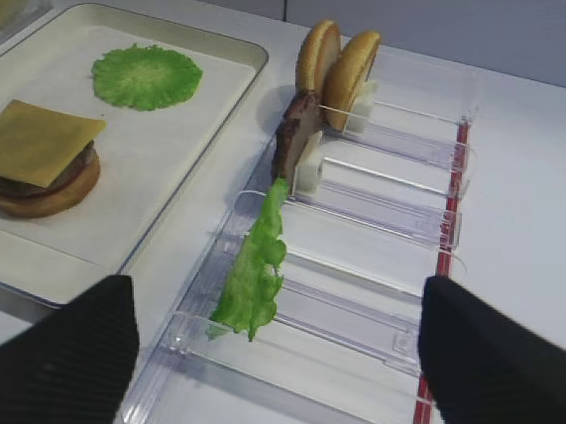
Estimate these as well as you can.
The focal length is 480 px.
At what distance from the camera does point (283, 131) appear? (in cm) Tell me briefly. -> About 36.0 centimetres.
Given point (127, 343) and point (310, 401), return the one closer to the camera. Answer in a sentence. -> Point (127, 343) is nearer.
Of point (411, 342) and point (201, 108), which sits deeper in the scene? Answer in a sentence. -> Point (201, 108) is further.
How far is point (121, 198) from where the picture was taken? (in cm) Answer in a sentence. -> It's about 41.5 centimetres away.
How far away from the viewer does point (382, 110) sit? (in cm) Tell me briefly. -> 52.7 centimetres.
